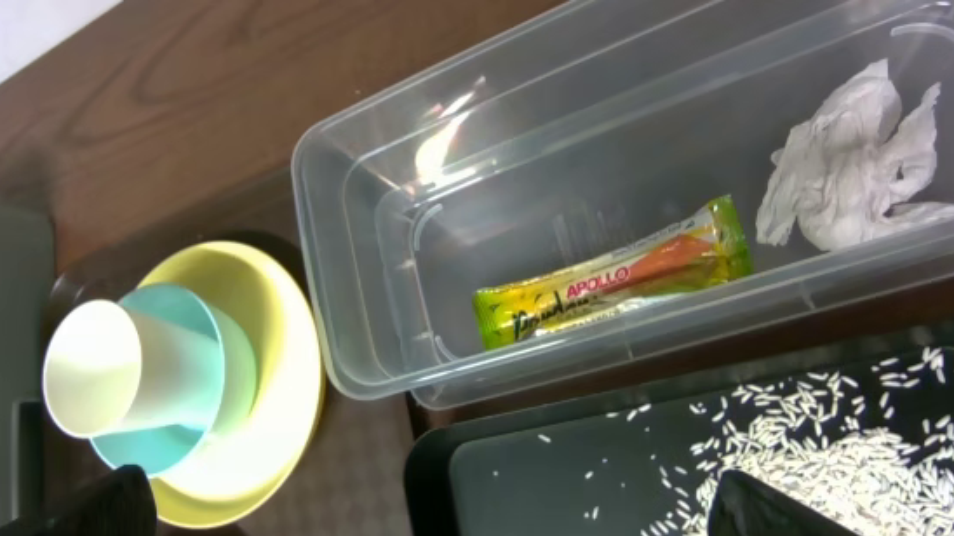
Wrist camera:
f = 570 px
Vertical direction of the light blue bowl at pixel [154, 449] from the white cup at pixel [134, 368] in the frame: down
The direction the light blue bowl at pixel [154, 449] must move sideways to be horizontally centred in the image is right.
